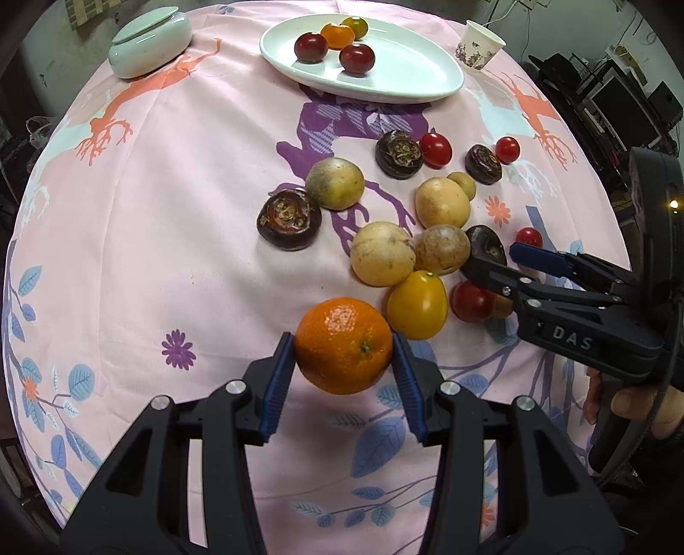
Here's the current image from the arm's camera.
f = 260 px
what is distance between pixel (343, 416) and pixel (449, 191)
In inches, please.
6.7
So how far away from us is pixel (449, 191) in this picture in inches?
6.9
Let me know the depth of pixel (196, 311). In inches, please.
6.1
How far does the camera sit from pixel (433, 155) in inches?
8.1
Say the depth of pixel (256, 344). In inches, please.
6.1
How far does pixel (242, 215) lie from the point of view of this shot in inches?
7.0
What's the distance from my viewpoint to pixel (343, 284) in inches?
6.9
Tell me the distance from the viewpoint to pixel (343, 416). In inches, please.
5.8
